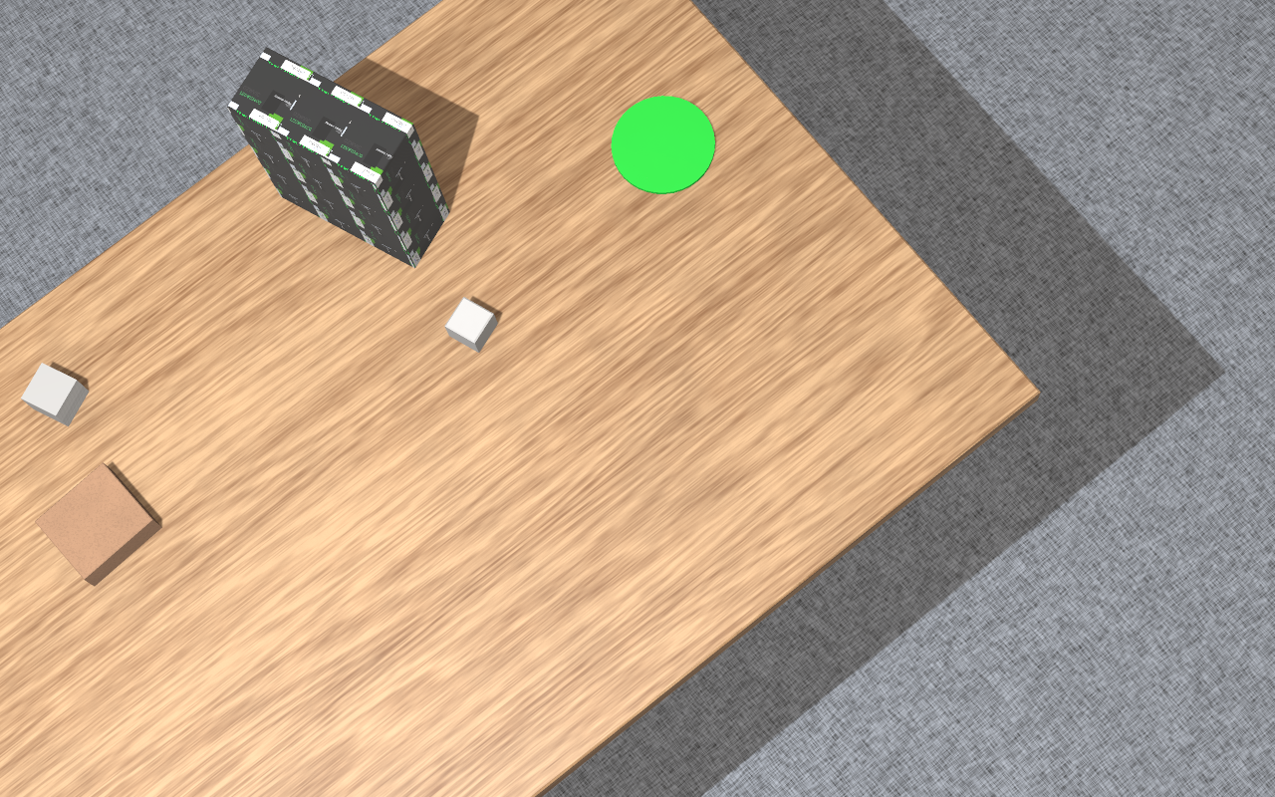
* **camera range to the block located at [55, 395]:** 2.05 m.
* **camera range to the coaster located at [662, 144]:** 2.11 m.
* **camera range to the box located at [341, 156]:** 1.90 m.
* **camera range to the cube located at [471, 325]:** 2.04 m.
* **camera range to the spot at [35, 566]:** 2.04 m.
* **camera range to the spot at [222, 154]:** 3.15 m.
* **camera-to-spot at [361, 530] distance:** 2.03 m.
